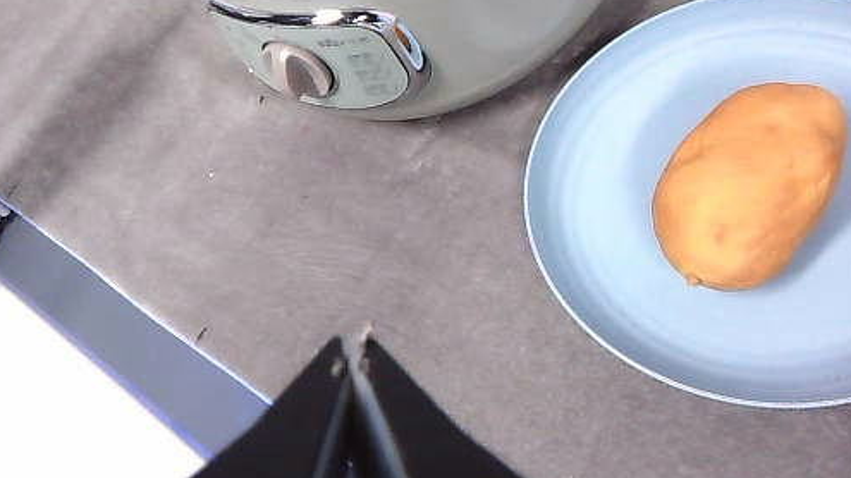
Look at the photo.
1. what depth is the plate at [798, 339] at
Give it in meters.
The depth is 0.33 meters.
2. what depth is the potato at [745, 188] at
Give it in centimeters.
31 centimeters from the camera.
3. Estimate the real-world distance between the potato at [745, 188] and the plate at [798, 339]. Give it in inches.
That's roughly 3 inches.
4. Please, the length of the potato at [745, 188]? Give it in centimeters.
It measures roughly 9 centimeters.
